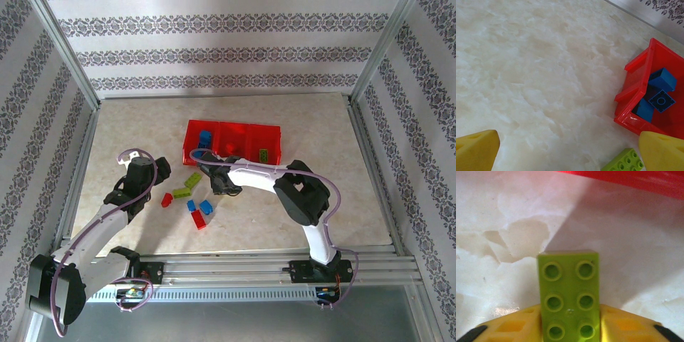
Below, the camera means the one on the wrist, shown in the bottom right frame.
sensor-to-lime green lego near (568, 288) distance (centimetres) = 7.3
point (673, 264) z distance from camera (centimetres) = 9.2
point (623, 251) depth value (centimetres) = 9.0
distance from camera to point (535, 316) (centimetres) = 7.3
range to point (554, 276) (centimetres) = 7.2
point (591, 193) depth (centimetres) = 8.4
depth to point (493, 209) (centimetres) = 8.4
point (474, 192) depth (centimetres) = 8.2
